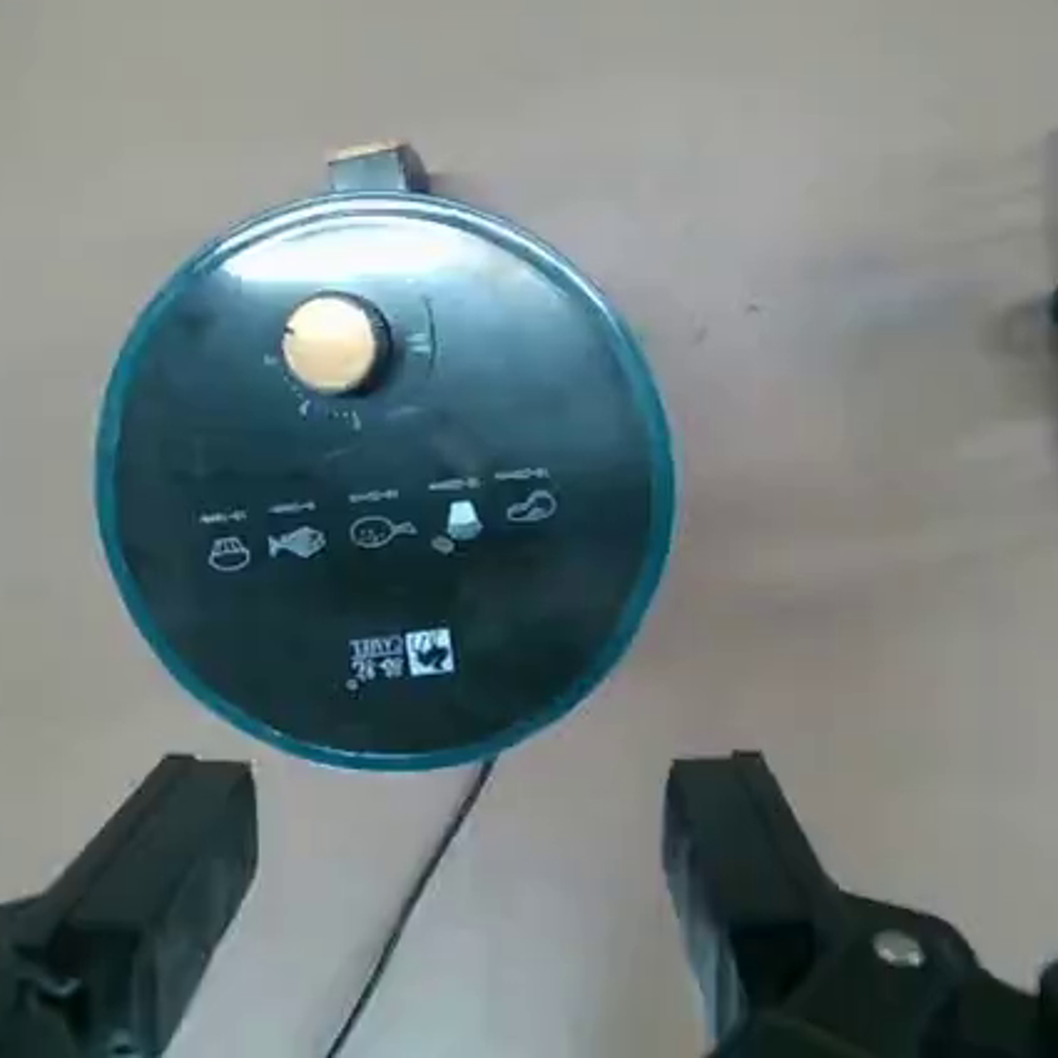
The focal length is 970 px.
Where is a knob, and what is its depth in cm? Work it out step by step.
Position in the image: (332, 342)
Edges: (282, 344), (379, 344)
Size in the image = 379 − 282 = 97 px
Actual size ≈ 3.3 cm
Depth = focal length × actual size / size in the image = 970 × 3.3 / 97 = 33.0 cm
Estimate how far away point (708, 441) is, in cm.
59.3
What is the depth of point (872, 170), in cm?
56.6
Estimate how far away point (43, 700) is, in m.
0.644
